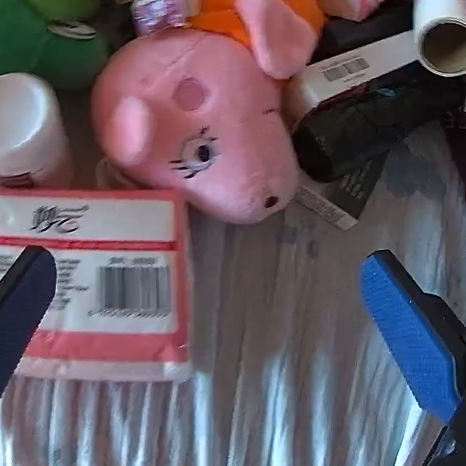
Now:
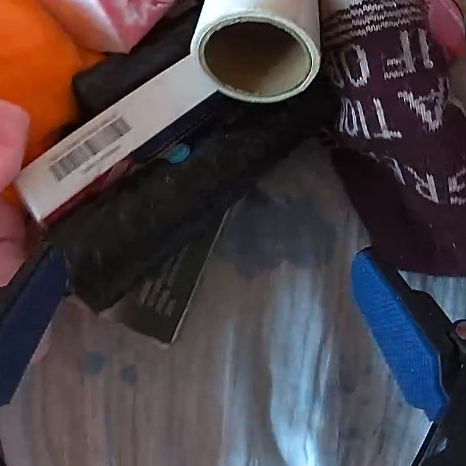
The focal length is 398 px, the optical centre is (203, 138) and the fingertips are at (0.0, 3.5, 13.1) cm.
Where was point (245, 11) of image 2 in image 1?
[459, 19]
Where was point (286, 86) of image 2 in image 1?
[456, 69]
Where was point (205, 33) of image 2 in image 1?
[432, 23]
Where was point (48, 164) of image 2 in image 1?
[321, 69]
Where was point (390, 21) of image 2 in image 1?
out of view
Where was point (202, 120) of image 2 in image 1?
[397, 77]
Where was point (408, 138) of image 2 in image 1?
out of view
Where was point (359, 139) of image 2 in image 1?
out of view
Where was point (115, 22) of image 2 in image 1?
out of view
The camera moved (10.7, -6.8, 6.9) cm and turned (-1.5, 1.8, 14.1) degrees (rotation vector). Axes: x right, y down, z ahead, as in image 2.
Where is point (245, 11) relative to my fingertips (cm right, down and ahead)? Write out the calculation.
In image 1: (459, 19)
Lens distortion: too large to triangulate
Depth by eye ≈ 12.4 cm
Right of the camera ≈ 1.4 cm
Down from the camera ≈ -4.1 cm
Offset = (right, down, depth) − fingertips = (1.4, -4.1, 12.4) − (0.0, 3.5, 13.1) = (1.4, -7.6, -0.7) cm
Would the fingertips close on that exact spot? no
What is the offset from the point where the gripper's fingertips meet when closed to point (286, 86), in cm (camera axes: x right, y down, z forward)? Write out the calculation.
In image 1: (456, 69)
Lens distortion: too large to triangulate
Depth by eye ≈ 14.9 cm
Right of the camera = (x − centre x) × depth / focal length = (286 − 203) × 14.9 / 398 = 3.1 cm
Down from the camera = (y − centre y) × depth / focal length = (86 − 138) × 14.9 / 398 = -1.9 cm
Offset = (right, down, depth) − fingertips = (3.1, -1.9, 14.9) − (0.0, 3.5, 13.1) = (3.1, -5.4, 1.8) cm
Would the fingertips close on that exact spot? no
